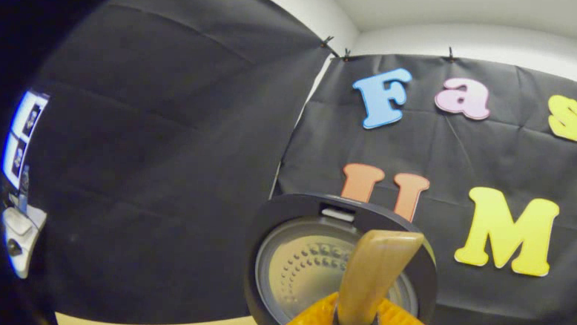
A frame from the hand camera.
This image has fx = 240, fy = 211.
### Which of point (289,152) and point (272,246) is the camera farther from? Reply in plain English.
Point (289,152) is further.

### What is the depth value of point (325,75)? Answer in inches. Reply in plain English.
Depth: 45.9 in.

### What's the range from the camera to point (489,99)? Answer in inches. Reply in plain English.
That's 26.5 in.

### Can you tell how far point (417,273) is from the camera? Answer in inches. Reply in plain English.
Approximately 5.3 in.

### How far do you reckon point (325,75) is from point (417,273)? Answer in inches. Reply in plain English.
I get 47.3 in.

